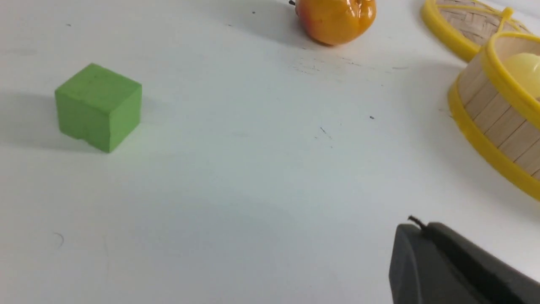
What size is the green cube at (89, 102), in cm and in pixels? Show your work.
Real span ≈ 5.4 cm
Edges: (56, 88), (138, 124)
Apparent span = √((138 − 56)² + (124 − 88)²) = 90 px
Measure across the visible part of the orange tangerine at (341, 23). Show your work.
Real span ≈ 7.5 cm
Edges: (301, 23), (372, 23)
Apparent span = 372 − 301 = 71 px
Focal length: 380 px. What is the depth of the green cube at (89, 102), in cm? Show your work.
Depth = focal length × real span ÷ apparent span = 380 × 5.4 ÷ 90 = 22.8 cm
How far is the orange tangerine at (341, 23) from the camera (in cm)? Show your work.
Depth = focal length × real span ÷ apparent span = 380 × 7.5 ÷ 71 = 40.1 cm
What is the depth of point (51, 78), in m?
0.270
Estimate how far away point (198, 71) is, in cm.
32.4
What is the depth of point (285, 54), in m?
0.383
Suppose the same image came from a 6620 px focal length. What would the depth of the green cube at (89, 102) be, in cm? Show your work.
Depth = focal length × real span ÷ apparent span = 6620 × 5.4 ÷ 90 = 397.2 cm
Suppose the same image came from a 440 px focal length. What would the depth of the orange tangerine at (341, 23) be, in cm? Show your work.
Depth = focal length × real span ÷ apparent span = 440 × 7.5 ÷ 71 = 46.5 cm
